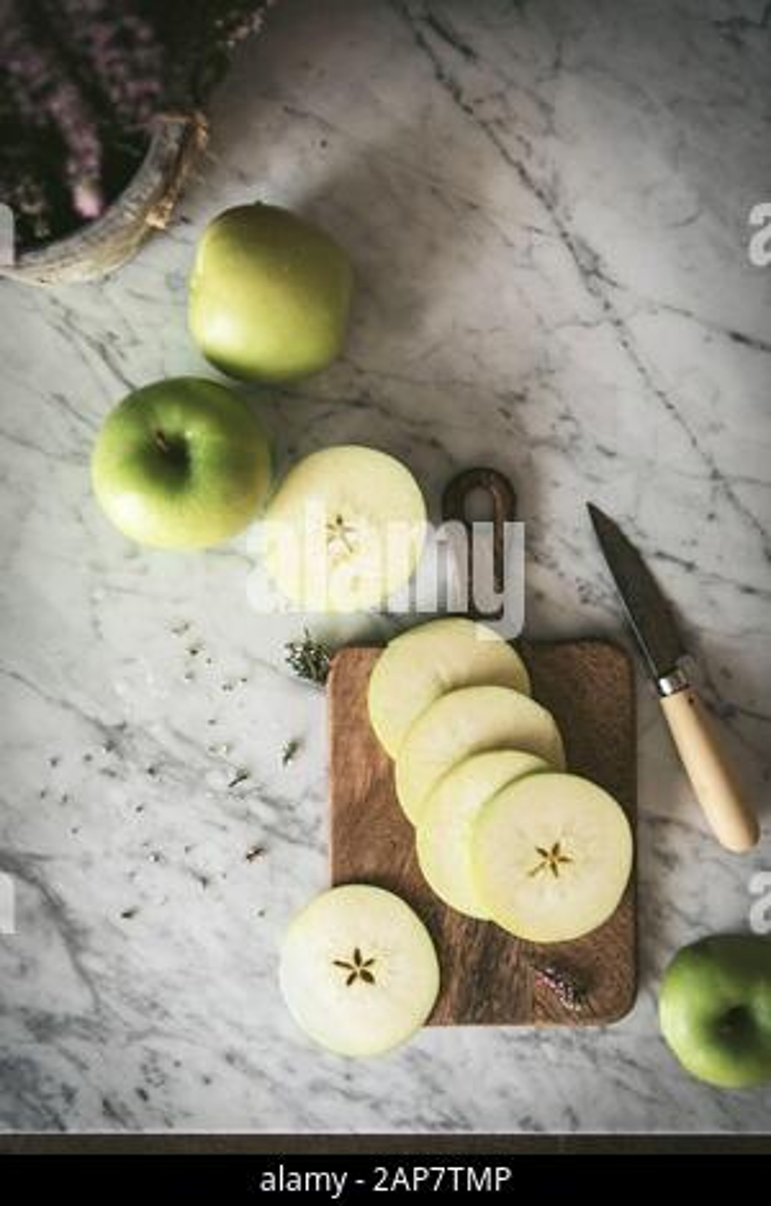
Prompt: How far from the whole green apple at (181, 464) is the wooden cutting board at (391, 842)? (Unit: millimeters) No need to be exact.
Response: Approximately 201 millimeters.

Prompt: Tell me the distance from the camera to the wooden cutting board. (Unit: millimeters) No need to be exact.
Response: Roughly 934 millimeters.

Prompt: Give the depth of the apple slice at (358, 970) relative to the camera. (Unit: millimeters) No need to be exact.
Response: Roughly 922 millimeters.

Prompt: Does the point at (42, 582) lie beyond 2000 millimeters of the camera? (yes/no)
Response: No.

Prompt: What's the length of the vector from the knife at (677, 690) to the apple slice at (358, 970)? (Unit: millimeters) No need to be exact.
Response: 193 millimeters or so.

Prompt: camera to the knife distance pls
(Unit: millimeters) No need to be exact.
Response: Depth: 921 millimeters.

